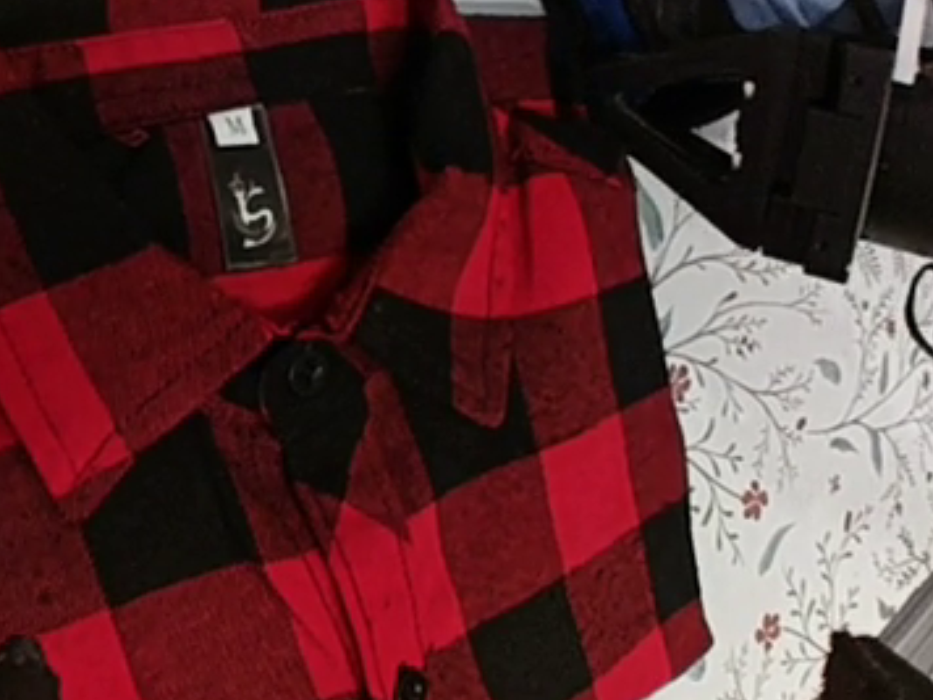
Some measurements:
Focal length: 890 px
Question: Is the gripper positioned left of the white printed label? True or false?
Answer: False

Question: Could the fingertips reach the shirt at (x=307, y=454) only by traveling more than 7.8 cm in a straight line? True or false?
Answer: True

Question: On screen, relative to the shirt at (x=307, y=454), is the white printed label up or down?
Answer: Up

